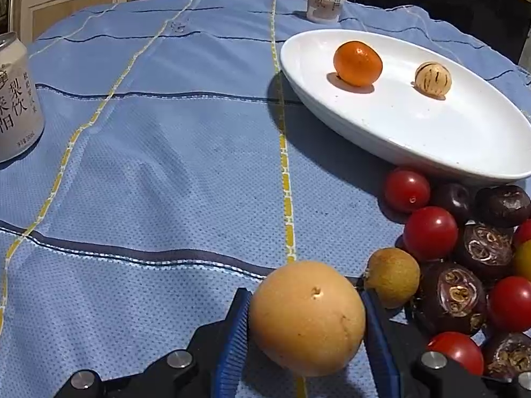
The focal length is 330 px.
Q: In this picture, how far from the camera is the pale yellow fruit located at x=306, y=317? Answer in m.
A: 0.094 m
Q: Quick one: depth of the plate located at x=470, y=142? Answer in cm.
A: 26.7 cm
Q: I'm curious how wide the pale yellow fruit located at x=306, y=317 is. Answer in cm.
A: 3.9 cm
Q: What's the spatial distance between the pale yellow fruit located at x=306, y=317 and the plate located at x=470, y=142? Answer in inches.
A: 9.8 in
